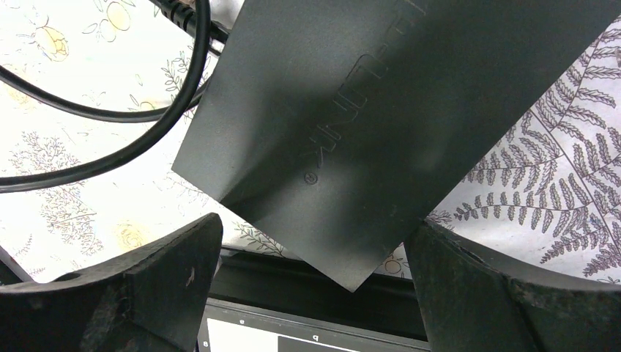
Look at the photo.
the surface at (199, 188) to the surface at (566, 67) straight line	14.0 centimeters
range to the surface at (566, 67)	9.5 centimeters
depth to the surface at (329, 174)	12.5 centimeters
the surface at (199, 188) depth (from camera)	14.1 centimeters
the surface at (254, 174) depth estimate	13.2 centimeters
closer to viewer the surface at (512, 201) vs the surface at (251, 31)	the surface at (251, 31)
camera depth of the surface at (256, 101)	12.1 centimeters
